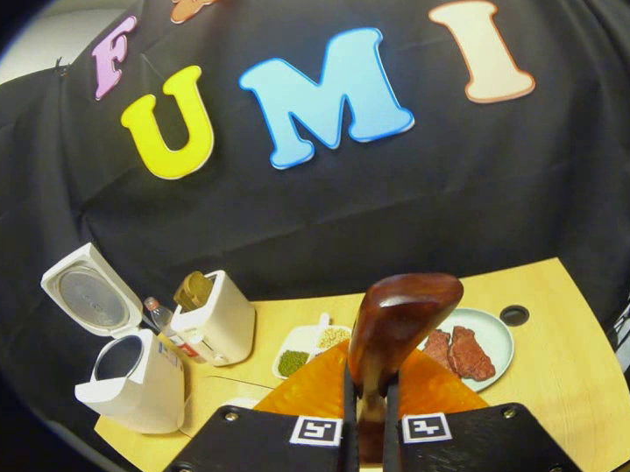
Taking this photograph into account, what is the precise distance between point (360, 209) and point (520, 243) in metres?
0.412

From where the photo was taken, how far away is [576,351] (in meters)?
0.248

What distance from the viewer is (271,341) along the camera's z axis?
0.617 meters

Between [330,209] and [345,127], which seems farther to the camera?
[330,209]

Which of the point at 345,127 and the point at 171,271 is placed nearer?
the point at 345,127

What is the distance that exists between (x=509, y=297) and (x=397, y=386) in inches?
18.96

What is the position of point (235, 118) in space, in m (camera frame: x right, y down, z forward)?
(-0.209, -0.320, 0.622)

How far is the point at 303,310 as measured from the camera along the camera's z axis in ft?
2.240

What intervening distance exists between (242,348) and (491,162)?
0.720m

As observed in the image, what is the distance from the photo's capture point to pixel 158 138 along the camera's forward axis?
671mm

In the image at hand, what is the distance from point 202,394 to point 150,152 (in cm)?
72.9

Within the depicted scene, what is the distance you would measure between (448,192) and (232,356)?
0.638 metres

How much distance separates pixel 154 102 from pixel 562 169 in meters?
1.070

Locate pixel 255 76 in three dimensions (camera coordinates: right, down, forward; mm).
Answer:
(-161, -420, 559)

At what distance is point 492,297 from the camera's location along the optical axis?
45.2cm

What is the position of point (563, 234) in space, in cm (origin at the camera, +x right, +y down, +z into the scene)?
(59.1, 0.4, 48.1)

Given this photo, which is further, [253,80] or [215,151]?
[215,151]

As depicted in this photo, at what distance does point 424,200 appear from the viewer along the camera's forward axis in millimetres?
595

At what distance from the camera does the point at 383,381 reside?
9.2 cm

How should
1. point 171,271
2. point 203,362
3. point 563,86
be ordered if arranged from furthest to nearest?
1. point 171,271
2. point 203,362
3. point 563,86

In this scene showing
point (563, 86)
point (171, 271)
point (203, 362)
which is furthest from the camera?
point (171, 271)

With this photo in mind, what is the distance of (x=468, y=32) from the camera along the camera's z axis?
0.379 metres

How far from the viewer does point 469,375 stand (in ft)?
1.047
